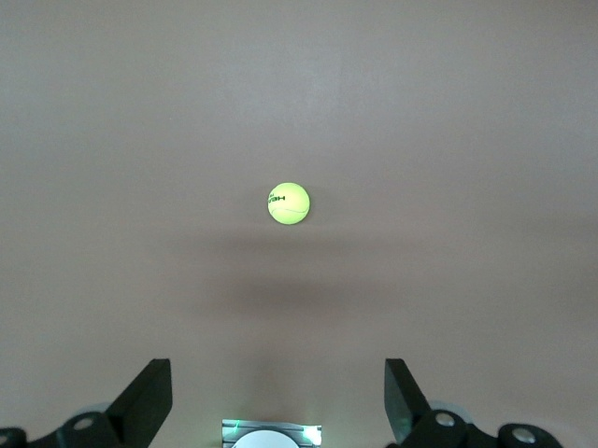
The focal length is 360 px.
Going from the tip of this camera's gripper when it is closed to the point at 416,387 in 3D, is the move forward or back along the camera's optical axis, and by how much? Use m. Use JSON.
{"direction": "back", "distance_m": 0.040}

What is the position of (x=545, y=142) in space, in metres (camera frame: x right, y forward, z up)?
(0.389, 0.574, 0.137)

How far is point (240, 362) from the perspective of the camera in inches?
26.32

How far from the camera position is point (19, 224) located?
62.0cm

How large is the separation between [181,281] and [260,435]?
1.103 feet

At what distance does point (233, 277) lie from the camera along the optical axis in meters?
0.63

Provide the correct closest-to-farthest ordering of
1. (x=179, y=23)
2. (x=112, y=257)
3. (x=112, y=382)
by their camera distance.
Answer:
1. (x=179, y=23)
2. (x=112, y=257)
3. (x=112, y=382)

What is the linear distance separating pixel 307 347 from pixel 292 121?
0.40 m

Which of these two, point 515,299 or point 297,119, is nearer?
point 297,119

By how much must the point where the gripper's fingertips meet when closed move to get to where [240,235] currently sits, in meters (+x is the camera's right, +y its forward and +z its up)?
(-0.094, 0.453, 0.049)

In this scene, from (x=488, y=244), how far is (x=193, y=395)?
1.978 ft

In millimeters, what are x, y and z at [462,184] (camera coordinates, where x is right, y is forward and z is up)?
(264, 591, 72)

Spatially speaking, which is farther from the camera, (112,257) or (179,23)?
(112,257)

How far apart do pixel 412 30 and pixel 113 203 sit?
55.4 centimetres

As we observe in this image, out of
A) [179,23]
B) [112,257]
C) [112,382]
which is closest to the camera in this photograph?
[179,23]

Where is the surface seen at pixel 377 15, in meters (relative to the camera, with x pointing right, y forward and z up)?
(0.114, 0.539, 0.320)

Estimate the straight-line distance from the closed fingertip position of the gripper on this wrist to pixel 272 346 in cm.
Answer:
52.1

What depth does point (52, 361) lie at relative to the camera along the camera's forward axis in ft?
2.22

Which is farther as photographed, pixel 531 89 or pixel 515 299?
pixel 515 299

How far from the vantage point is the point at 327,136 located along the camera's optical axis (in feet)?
1.90

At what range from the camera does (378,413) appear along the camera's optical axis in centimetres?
68.6

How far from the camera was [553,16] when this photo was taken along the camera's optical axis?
0.54 metres

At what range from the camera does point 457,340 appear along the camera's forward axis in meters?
0.65

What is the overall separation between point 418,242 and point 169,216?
424mm

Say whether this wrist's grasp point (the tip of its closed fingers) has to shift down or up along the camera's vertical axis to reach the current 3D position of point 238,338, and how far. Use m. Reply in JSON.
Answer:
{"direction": "down", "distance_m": 0.138}

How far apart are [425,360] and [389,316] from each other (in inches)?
4.41

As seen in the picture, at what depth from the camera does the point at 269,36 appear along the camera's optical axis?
0.55 m
